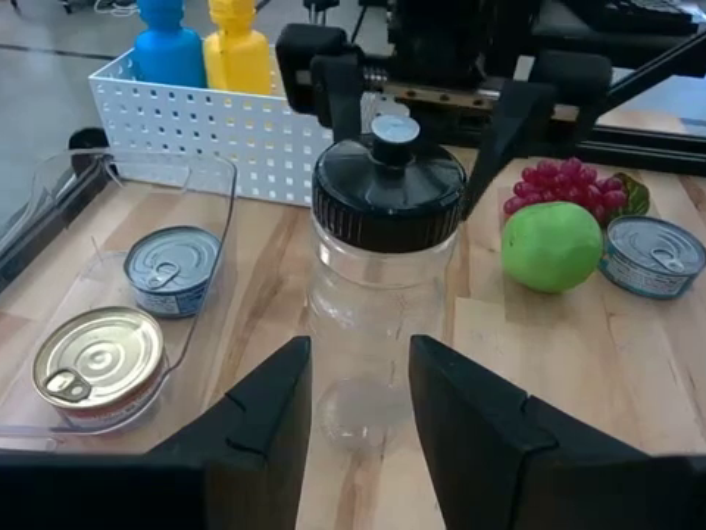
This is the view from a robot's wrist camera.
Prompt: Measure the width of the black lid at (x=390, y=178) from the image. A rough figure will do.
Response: Roughly 0.06 metres.

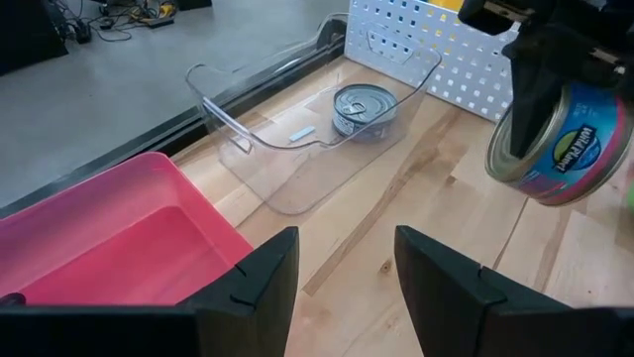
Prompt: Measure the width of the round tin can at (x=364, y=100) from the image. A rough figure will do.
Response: Roughly 0.07 metres.

